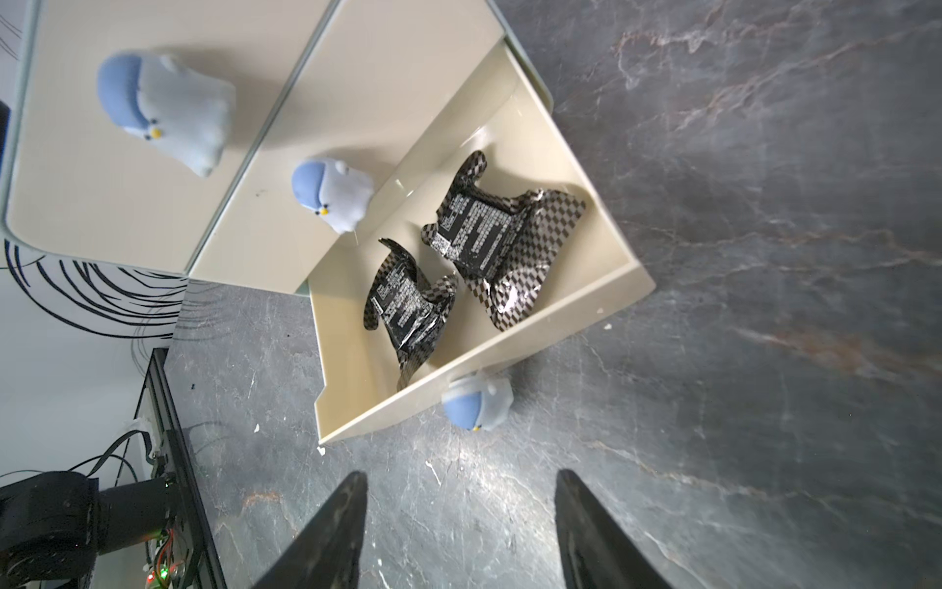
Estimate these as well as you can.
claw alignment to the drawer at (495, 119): Right 1.8 centimetres, up 8.6 centimetres.
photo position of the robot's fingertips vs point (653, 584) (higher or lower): Higher.
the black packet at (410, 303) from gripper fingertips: 11.1 centimetres.
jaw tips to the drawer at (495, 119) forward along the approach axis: 15.3 centimetres.
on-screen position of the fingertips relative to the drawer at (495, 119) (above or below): Below.
